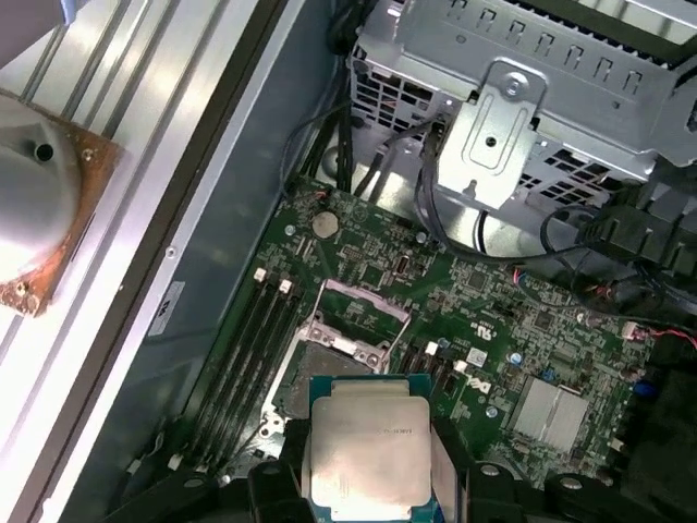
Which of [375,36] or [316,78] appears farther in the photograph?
[316,78]

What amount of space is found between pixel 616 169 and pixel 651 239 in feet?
0.152

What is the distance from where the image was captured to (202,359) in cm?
31.7

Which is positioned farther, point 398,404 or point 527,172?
point 527,172

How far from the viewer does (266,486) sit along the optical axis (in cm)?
10.0

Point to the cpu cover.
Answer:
(367,299)

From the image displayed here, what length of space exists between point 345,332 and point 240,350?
8.0 centimetres

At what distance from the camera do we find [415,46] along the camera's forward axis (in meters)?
0.259

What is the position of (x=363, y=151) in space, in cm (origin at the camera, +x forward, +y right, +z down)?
(35.6, 1.4, -9.4)

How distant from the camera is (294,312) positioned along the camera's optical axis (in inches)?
12.81

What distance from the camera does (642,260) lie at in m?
0.261

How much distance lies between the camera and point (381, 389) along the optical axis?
0.160m

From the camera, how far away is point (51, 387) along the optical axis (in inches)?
13.65

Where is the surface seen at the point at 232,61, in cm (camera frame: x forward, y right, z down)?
(18.6, -4.9, -8.9)

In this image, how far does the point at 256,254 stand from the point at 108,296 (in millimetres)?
132

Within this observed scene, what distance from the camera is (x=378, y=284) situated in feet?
1.082

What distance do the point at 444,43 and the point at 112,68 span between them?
0.925ft

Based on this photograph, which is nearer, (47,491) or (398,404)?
(398,404)
